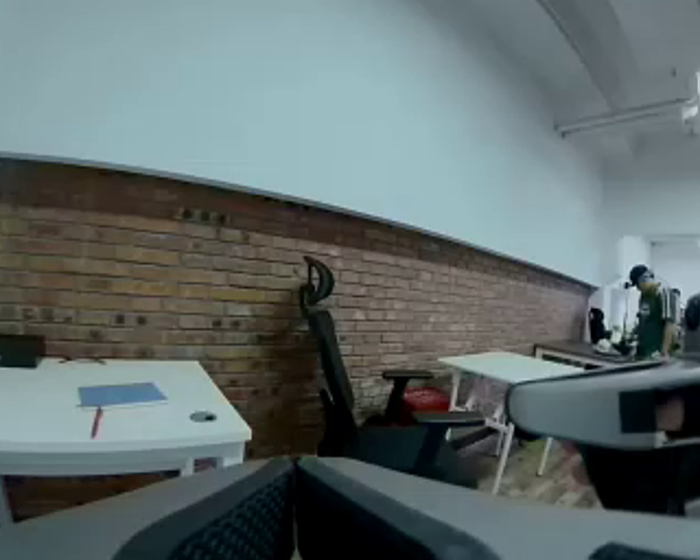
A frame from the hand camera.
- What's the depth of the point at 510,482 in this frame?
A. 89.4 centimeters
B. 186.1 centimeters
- B.
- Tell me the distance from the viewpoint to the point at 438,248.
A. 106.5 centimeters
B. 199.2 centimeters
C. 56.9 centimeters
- B.
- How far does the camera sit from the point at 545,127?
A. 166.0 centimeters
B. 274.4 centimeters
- B.
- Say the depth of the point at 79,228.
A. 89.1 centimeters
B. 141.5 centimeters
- A.
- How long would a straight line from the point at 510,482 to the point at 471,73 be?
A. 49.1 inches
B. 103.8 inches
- B.
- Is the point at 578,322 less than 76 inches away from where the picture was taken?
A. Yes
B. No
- B.
